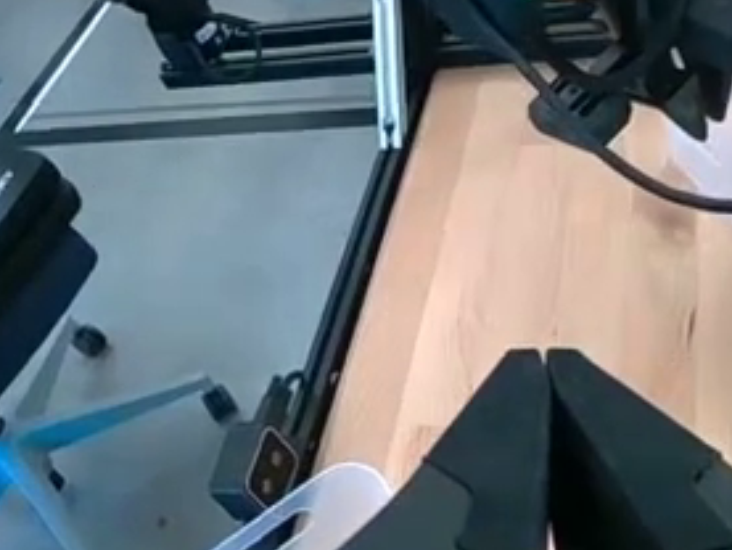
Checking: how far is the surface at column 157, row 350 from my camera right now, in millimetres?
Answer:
Roughly 1998 mm
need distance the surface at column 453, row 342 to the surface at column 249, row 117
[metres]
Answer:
Roughly 2.01 m
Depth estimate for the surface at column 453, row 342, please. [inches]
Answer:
Roughly 24 in
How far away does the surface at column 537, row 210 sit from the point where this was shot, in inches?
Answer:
Roughly 26 in
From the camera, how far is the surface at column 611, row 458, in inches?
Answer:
Roughly 3 in
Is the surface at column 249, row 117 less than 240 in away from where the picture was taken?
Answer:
Yes
